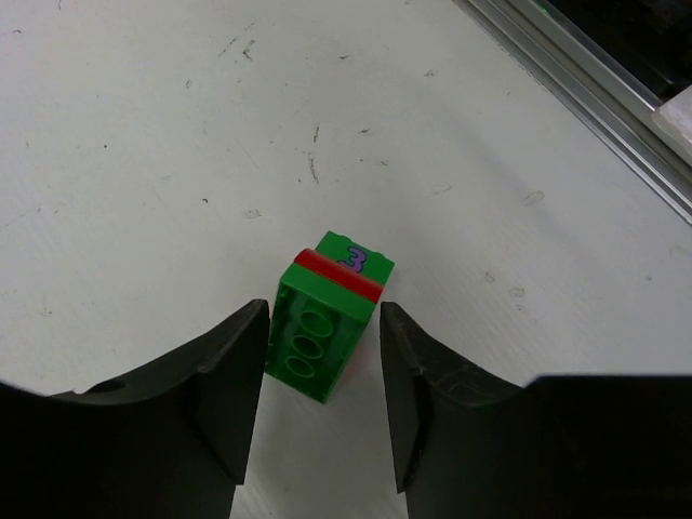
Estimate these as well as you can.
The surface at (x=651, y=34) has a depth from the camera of 25 centimetres.
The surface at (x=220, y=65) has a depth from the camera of 24 centimetres.
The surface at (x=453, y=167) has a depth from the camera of 23 centimetres.
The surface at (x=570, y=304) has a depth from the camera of 20 centimetres.
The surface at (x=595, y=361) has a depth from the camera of 20 centimetres.
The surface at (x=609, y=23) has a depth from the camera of 26 centimetres.
